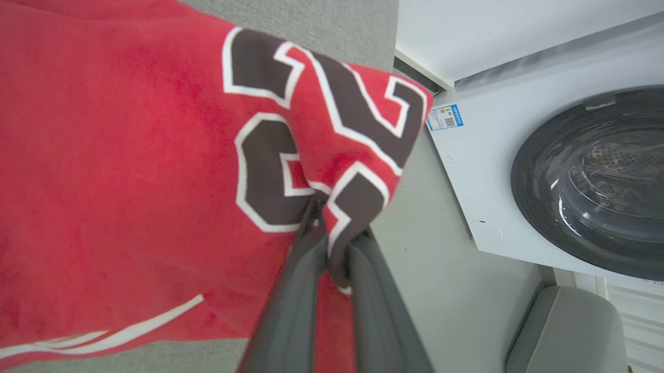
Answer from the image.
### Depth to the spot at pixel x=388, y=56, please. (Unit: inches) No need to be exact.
approximately 11 inches

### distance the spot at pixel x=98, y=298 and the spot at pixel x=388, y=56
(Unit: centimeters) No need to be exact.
approximately 32 centimeters

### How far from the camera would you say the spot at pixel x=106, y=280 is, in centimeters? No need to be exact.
approximately 11 centimeters

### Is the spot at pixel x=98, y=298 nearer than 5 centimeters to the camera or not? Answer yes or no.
no

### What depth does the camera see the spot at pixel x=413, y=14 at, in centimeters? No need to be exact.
approximately 60 centimeters

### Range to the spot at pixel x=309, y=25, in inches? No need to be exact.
approximately 8 inches

